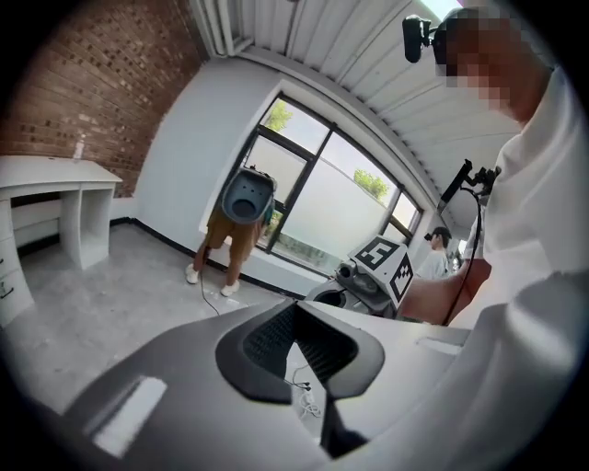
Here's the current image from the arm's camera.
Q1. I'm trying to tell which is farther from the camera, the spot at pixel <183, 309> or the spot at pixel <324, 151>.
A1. the spot at pixel <324, 151>

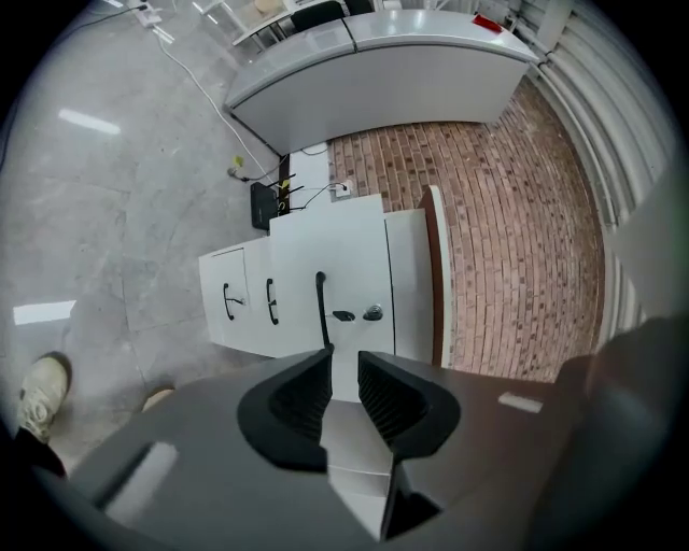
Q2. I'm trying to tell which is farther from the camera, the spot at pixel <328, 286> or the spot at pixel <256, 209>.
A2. the spot at pixel <256, 209>

